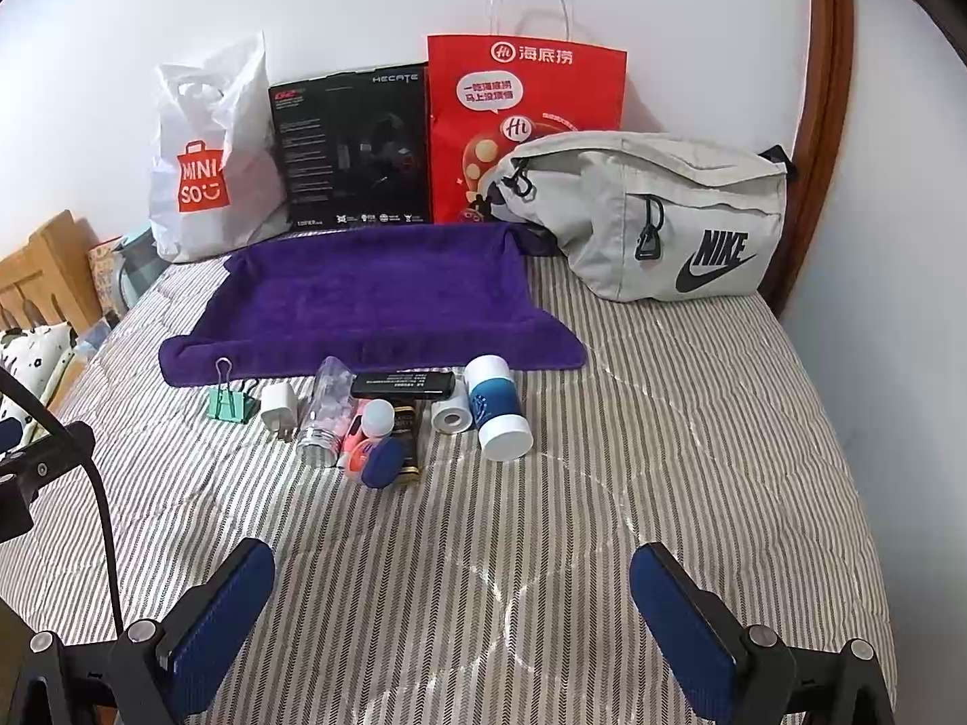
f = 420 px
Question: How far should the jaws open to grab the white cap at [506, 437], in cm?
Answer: 3.4

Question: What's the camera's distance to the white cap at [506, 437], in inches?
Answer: 10.8

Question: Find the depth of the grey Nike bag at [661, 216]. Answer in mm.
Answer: 323

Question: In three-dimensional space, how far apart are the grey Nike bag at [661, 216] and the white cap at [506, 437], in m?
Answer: 0.264

